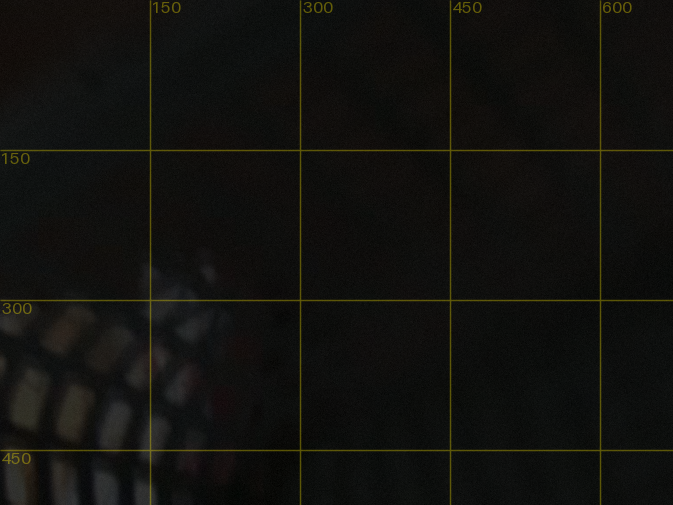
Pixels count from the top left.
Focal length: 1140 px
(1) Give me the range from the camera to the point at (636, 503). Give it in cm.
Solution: 48.1 cm
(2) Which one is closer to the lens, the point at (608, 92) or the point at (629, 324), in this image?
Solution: the point at (608, 92)
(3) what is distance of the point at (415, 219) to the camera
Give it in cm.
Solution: 47.6 cm
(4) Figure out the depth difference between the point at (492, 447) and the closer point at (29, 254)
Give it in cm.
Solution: 9.9 cm
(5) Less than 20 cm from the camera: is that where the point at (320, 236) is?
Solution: nope
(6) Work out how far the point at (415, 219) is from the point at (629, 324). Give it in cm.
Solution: 11.7 cm
